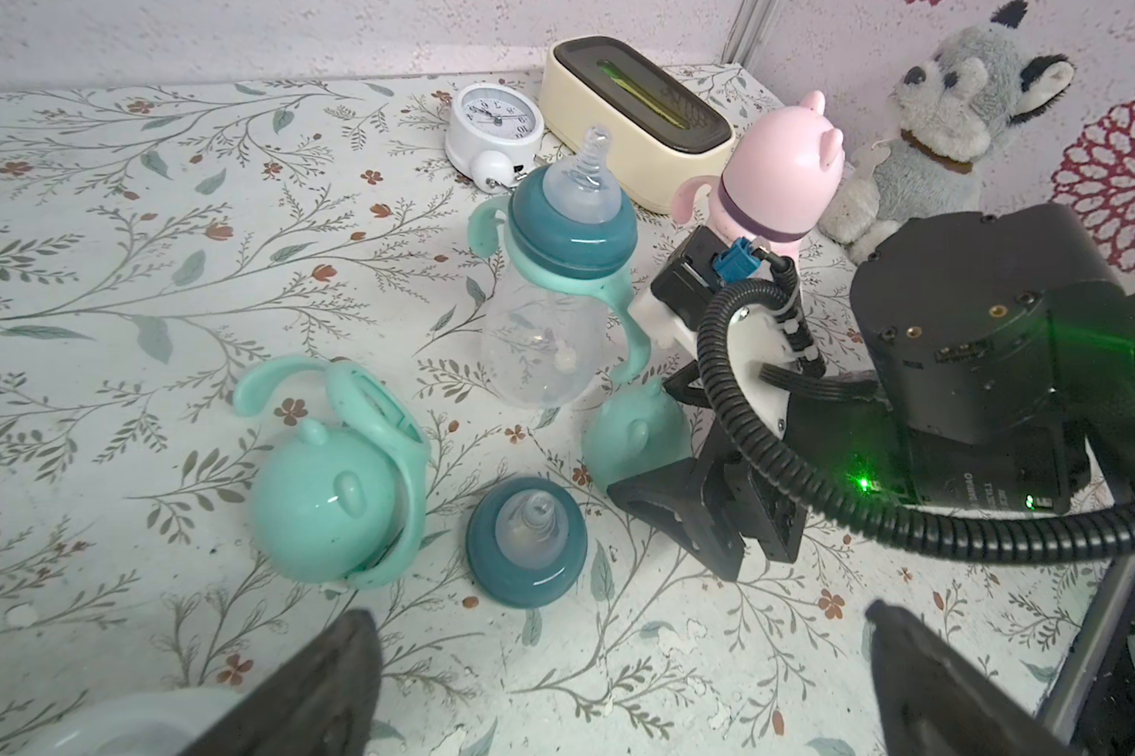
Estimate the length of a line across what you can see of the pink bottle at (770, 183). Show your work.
Real size ≈ 6.5 cm
Edges: (737, 144), (810, 229)
Size in the image = √((810 - 737)² + (229 - 144)²) = 112 px
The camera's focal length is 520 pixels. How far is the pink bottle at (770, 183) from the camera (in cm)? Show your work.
Distance from the camera = focal length · real size / size in the image = 520 · 6.5 / 112 = 30.2 cm
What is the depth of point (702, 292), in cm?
24.1
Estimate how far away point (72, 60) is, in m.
0.404
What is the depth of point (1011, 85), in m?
0.451
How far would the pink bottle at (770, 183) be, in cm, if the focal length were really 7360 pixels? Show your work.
Distance from the camera = focal length · real size / size in the image = 7360 · 6.5 / 112 = 427.1 cm
